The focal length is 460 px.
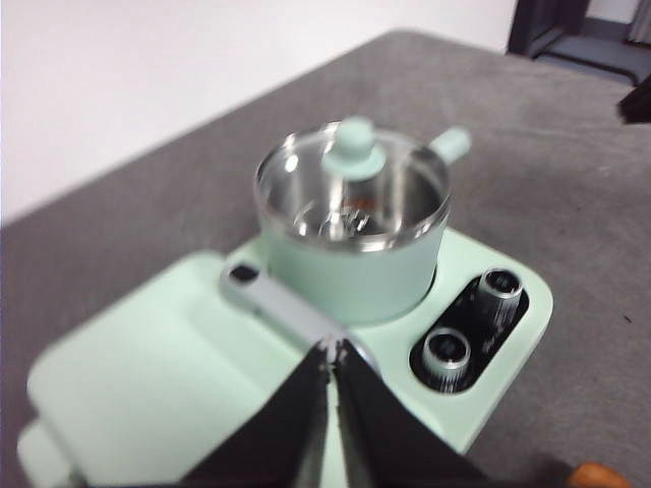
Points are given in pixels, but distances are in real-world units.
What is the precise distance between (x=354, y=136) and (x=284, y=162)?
80 millimetres

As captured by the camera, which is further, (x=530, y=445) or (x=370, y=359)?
(x=530, y=445)

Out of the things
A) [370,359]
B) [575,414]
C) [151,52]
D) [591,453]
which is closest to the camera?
[370,359]

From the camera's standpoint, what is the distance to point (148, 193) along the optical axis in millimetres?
609

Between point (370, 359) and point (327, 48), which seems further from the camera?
point (327, 48)

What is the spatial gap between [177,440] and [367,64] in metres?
0.776

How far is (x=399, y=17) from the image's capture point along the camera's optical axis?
3.303ft

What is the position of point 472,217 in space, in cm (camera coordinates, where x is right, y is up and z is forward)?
(16.8, 3.3, 55.9)

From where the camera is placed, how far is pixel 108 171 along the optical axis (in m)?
0.651

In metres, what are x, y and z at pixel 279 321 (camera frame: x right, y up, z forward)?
(-0.035, -0.051, 0.302)

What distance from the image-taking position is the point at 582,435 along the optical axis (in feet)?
1.192

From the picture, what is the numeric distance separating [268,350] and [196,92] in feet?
1.689

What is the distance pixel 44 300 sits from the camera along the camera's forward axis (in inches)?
19.03

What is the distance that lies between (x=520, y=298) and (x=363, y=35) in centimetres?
73.2

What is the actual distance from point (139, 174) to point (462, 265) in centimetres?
45.9

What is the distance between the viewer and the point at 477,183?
60.7 cm

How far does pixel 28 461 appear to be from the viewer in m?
0.286

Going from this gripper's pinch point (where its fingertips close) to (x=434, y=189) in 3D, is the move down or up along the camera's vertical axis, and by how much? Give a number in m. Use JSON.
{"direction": "up", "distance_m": 0.077}

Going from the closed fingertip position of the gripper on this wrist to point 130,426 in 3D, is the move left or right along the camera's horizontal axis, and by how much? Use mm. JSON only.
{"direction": "left", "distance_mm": 127}

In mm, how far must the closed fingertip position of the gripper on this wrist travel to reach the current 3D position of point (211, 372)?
216

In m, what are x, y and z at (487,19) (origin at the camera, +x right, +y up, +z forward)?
(0.438, 0.637, 1.315)

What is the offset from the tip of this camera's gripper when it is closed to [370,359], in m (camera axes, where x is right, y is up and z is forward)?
(0.022, -0.041, 0.160)

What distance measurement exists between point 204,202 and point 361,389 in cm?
53.5

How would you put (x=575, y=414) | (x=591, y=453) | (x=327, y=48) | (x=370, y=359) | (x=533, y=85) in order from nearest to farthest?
(x=370, y=359)
(x=591, y=453)
(x=575, y=414)
(x=533, y=85)
(x=327, y=48)

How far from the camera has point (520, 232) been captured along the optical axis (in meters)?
0.536

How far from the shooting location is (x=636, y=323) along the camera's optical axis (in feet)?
1.436

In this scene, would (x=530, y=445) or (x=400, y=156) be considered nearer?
(x=530, y=445)
